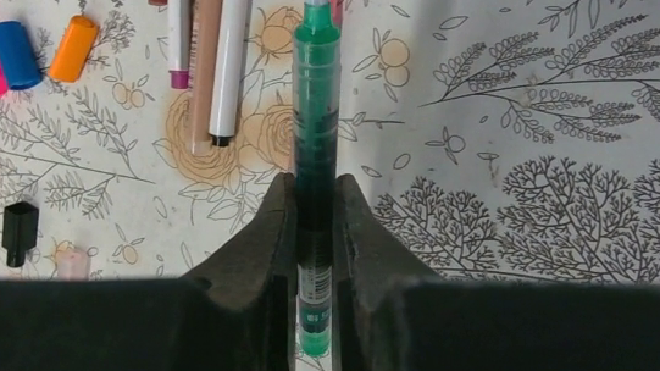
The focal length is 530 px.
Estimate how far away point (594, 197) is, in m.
0.16
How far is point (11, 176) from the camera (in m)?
0.28
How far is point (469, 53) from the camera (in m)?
0.17
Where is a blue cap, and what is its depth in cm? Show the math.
Pixel: (17, 59)
Edges: (4, 22), (26, 88)
Span in pixels = sqrt((26 - 4)^2 + (88 - 22)^2) = 70 px
Actual span: about 3.3 cm
Distance from the camera = focal length * actual span / span in pixels = 530 * 3.3 / 70 = 25.0 cm
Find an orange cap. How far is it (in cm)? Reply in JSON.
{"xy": [82, 32], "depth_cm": 23.3}
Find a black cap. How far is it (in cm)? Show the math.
Pixel: (21, 212)
Edges: (17, 267), (22, 201)
Span in pixels = sqrt((22 - 17)^2 + (267 - 201)^2) = 66 px
Actual span: about 3.6 cm
Distance from the camera = focal length * actual span / span in pixels = 530 * 3.6 / 66 = 28.9 cm
